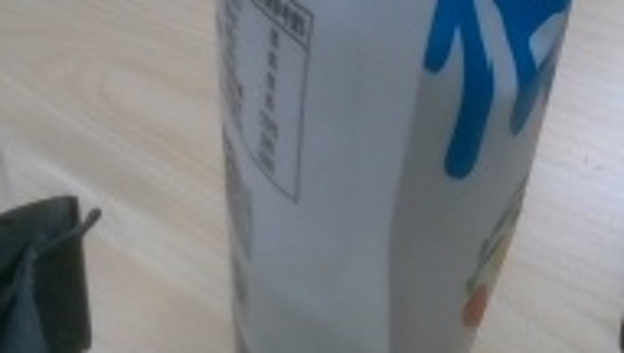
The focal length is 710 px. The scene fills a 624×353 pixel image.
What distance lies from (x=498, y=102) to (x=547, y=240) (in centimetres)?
14.1

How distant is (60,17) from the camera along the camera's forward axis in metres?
0.33

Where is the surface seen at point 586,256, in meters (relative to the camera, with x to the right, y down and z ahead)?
(0.081, 0.024, 0.212)

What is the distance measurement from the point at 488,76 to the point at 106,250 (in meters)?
0.15

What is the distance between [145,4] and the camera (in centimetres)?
33.7

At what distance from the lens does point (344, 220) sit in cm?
8.8

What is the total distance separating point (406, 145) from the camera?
0.08 metres

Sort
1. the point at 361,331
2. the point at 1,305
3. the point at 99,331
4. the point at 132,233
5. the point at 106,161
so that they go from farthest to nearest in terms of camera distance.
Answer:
the point at 106,161 → the point at 132,233 → the point at 99,331 → the point at 361,331 → the point at 1,305

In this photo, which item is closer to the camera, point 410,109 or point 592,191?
point 410,109

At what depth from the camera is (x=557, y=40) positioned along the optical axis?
0.304 feet

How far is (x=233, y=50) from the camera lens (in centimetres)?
9.8

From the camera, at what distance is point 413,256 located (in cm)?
9.3

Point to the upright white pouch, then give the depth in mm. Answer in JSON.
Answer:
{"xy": [383, 122], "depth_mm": 79}

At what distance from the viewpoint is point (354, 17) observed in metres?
0.07

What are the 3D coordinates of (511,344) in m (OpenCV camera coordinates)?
(0.052, 0.044, 0.186)

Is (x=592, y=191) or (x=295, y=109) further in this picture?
(x=592, y=191)

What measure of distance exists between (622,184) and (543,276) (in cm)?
5.5

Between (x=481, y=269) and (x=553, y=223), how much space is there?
0.12 m
